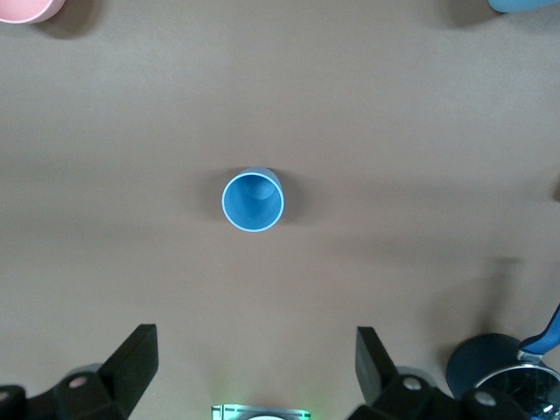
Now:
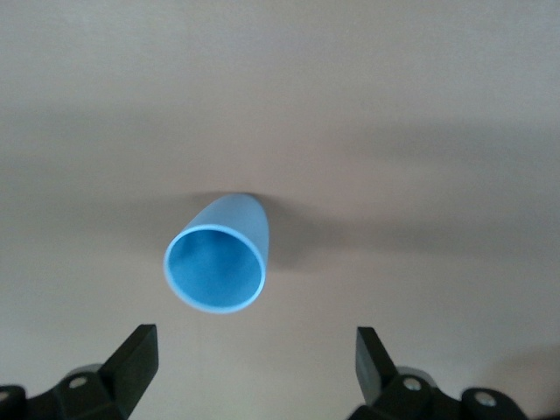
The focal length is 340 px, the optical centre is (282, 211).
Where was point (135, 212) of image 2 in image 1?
[187, 182]
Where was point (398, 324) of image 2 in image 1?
[368, 264]
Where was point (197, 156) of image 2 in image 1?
[233, 142]
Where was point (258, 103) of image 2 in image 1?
[275, 109]
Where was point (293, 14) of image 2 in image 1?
[298, 56]
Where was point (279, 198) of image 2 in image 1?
[287, 171]
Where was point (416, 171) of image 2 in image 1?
[374, 152]
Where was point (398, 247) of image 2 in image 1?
[366, 205]
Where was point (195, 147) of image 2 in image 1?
[233, 137]
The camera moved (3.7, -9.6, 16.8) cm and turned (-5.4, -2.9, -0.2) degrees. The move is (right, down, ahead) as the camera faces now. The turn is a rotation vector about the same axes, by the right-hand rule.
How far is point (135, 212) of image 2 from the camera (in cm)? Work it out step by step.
Same point in image 1: (187, 182)
Lens distortion: small
Corrected for the turn = (187, 182) rotated by (5.4, 2.9, 0.2) degrees = (204, 150)
Parallax in x = 204 - 135 = 69 px
Pixels from centre = 204 - 282 = -78 px
Depth = (focal length * move right - pixels from centre * move ahead) / parallax = (340 * 3.7 - (-78) * 16.8) / 69 = (1258 - (-1310.4)) / 69 = 2568.4 / 69 = 37.2 cm
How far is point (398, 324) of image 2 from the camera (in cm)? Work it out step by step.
Same point in image 1: (368, 264)
Lens distortion: small
Corrected for the turn = (368, 264) rotated by (5.4, 2.9, 0.2) degrees = (385, 232)
Parallax in y = 232 - 324 = -92 px
Pixels from centre = 232 - 211 = 21 px
Depth = (focal length * move down - pixels from centre * move ahead) / parallax = (340 * (-9.6) - 21 * 16.8) / (-92) = (-3264 - 352.8) / (-92) = -3616.8 / (-92) = 39.3 cm
